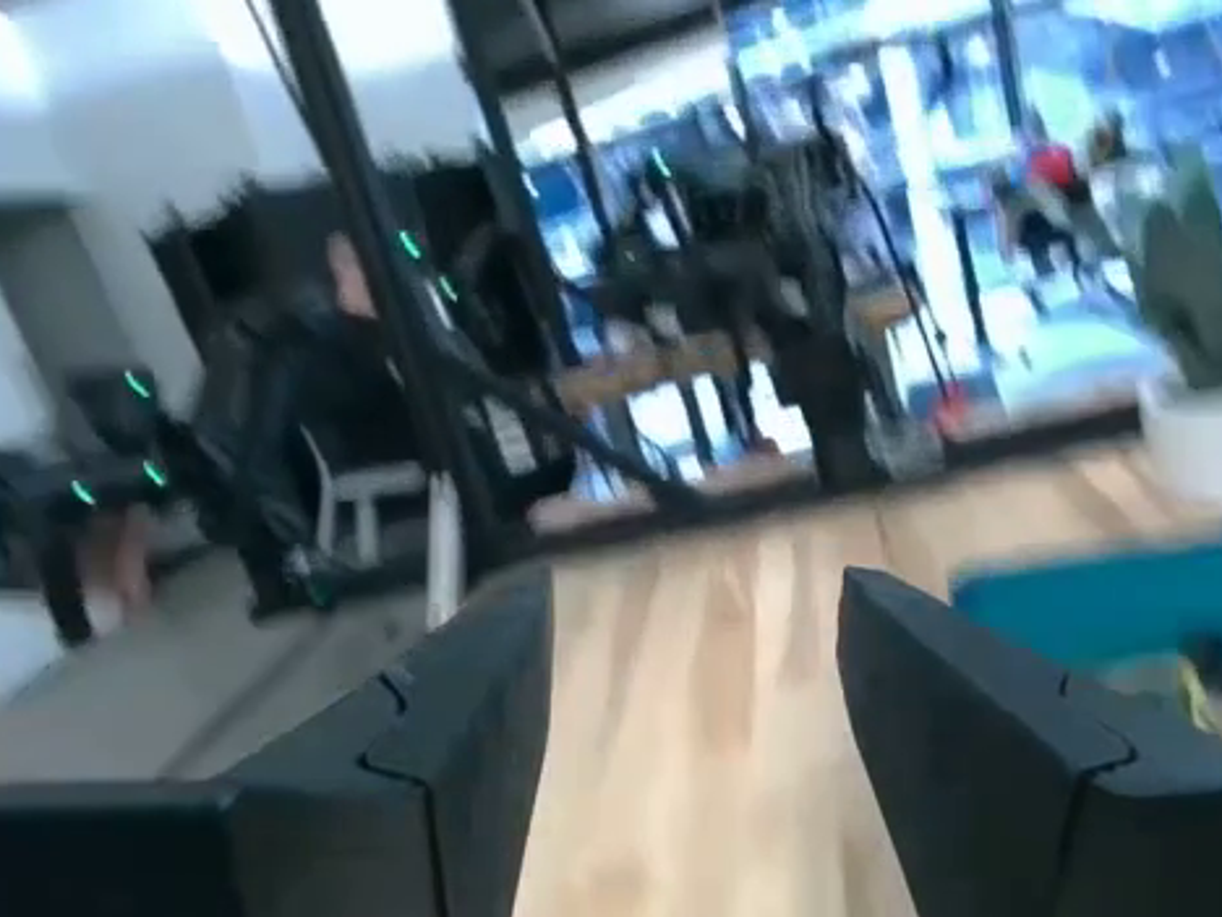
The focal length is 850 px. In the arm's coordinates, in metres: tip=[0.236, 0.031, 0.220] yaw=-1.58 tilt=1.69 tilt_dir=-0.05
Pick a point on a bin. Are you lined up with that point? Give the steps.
Bin: pixel (1158, 615)
Going straight down, the gripper lands: below the picture
Offset right in the picture ≈ 0.204 m
Offset up in the picture ≈ 0.294 m
Picture right, in the arm's axes = (cos(yaw), sin(yaw)) = (cos(-1.58), sin(-1.58)) = (-0.009, -1.000)
Picture up, in the arm's axes = (-sin(yaw), cos(yaw)) = (1.000, -0.009)
Move = offset right · picture right + offset up · picture up = 0.204 · (-0.009, -1.000) + 0.294 · (1.000, -0.009) = (0.292, -0.207) m
Goal = tip + move = (0.236, 0.031) + (0.292, -0.207) = (0.528, -0.176) m
Distance to move = √(0.292² + (-0.207)²) = 0.358 m
Lined up (within 0.02 m)? 0.358 ≥ 0.02, so no
